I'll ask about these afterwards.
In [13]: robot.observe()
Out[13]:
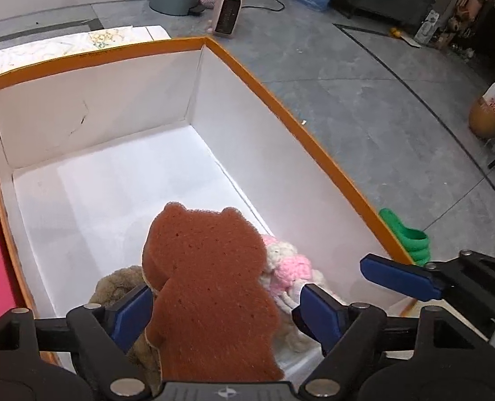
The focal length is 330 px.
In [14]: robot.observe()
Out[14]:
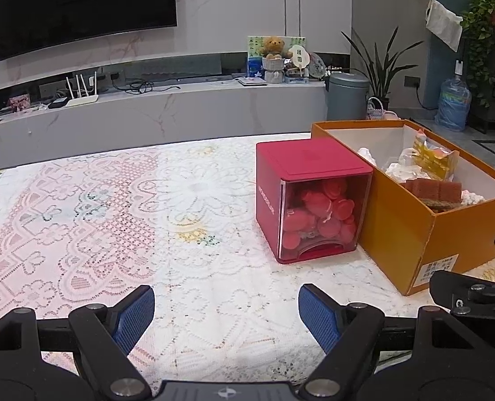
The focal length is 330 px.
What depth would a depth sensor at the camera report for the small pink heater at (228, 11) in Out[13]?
The camera is 123.7cm from the small pink heater at (228, 11) in Out[13].
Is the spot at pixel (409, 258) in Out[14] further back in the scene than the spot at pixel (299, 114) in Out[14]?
Nope.
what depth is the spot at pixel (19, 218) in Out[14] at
About 48.4cm from the camera.
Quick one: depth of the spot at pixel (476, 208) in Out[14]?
It's 30.8cm away.
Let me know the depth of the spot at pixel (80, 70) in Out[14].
I'd estimate 174.6cm.
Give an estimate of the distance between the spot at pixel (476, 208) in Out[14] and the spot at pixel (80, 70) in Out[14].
208.8cm or so.
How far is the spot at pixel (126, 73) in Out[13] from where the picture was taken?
Its depth is about 26.6cm.
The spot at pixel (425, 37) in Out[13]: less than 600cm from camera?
Yep.
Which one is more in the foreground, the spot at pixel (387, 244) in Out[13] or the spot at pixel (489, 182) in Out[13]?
The spot at pixel (387, 244) in Out[13] is in front.
